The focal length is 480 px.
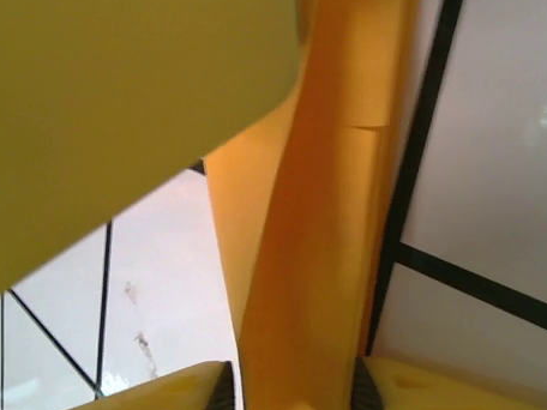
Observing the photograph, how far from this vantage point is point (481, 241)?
7.7 centimetres

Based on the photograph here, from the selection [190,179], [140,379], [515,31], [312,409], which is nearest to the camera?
[515,31]

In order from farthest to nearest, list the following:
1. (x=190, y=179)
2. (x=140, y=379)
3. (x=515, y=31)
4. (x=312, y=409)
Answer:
(x=140, y=379), (x=190, y=179), (x=312, y=409), (x=515, y=31)

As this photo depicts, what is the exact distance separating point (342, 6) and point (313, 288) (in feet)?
0.171

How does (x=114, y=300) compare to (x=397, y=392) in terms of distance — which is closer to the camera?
(x=397, y=392)

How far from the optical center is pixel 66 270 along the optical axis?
0.615 feet

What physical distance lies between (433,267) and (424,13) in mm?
44

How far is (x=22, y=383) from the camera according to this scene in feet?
0.781

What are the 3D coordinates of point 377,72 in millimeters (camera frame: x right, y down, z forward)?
(18, -23, 81)

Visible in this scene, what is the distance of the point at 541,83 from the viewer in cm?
6.9

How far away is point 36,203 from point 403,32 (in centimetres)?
6.6

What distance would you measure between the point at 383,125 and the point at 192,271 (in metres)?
0.072

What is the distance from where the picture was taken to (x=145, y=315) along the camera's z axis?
5.92 inches

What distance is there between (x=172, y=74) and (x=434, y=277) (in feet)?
0.203

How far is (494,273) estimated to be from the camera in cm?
7.6

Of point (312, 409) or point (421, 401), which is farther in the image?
point (312, 409)

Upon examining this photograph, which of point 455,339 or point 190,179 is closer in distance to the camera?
point 455,339

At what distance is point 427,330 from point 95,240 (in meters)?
0.124

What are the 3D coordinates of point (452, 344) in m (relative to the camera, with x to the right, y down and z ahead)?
(0.031, 0.025, 0.082)

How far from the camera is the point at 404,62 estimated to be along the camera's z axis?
0.082 metres

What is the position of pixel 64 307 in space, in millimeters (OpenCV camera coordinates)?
(-85, 42, 193)

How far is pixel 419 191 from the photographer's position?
8.3cm

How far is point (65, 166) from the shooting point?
36mm
